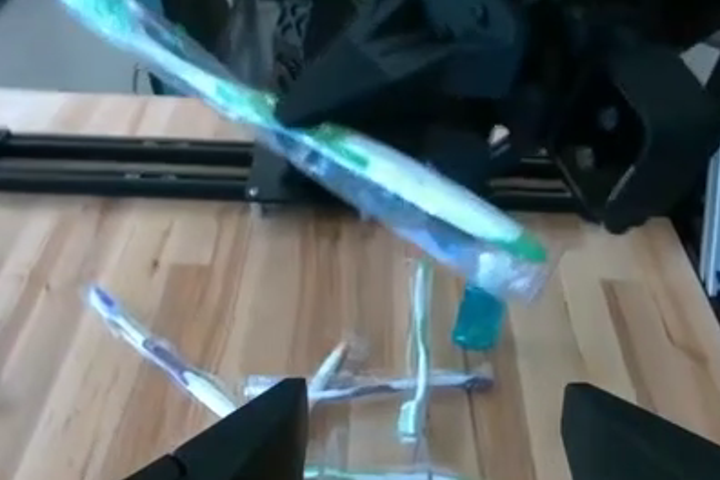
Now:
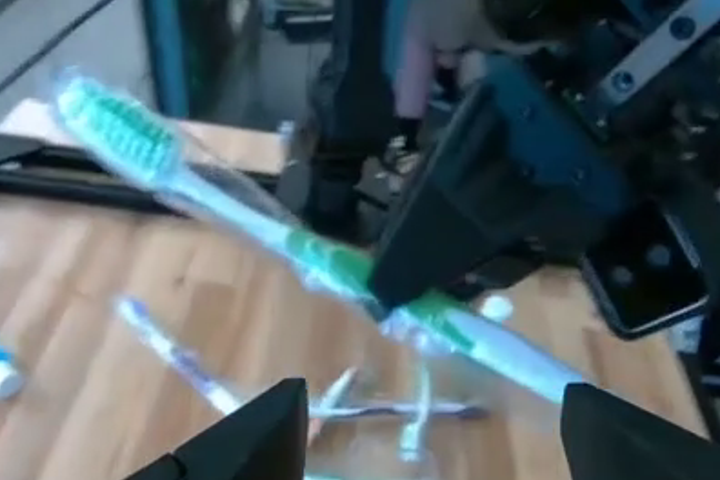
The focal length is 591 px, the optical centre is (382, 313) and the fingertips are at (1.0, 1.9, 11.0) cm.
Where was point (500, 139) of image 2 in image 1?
[419, 6]
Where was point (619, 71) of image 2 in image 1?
out of view
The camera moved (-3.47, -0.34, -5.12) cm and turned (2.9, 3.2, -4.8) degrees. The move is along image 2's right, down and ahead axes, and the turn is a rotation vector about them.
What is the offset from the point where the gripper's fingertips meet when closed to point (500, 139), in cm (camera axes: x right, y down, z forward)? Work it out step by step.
Match in image 1: (419, 6)
Lens distortion: small
Corrected for the turn = (419, 6) rotated by (-2.9, -3.2, 4.8) degrees = (409, 47)
Parallax in y = 47 - 139 = -92 px
Pixels from centre = 47 - 313 = -266 px
Depth = (focal length * move down - pixels from centre * move ahead) / parallax = (591 * (-0.34) - (-266) * (-5.12)) / (-92) = (-200.94 - 1361.92) / (-92) = -1562.86 / (-92) = 17.0 cm
Right of the camera = (x - centre x) * depth / focal length = (500 - 382) * 17.0 / 591 = 3.4 cm
Down from the camera = (y - centre y) * depth / focal length = (139 - 313) * 17.0 / 591 = -5.0 cm
Offset = (right, down, depth) - fingertips = (3.4, -5.0, 17.0) - (1.0, 1.9, 11.0) = (2.4, -6.9, 6.0) cm
Would the fingertips close on that exact spot? no
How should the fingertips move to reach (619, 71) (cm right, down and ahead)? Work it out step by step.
Match in image 1: out of view, so can't triangulate
Depth ~ 16.4 cm
Right of the camera = (x - centre x) * depth / focal length = (619 - 382) * 16.4 / 591 = 6.6 cm
Down from the camera = (y - centre y) * depth / focal length = (71 - 313) * 16.4 / 591 = -6.7 cm
Offset = (right, down, depth) - fingertips = (6.6, -6.7, 16.4) - (1.0, 1.9, 11.0) = (5.6, -8.6, 5.4) cm
Would the fingertips close on that exact spot? no
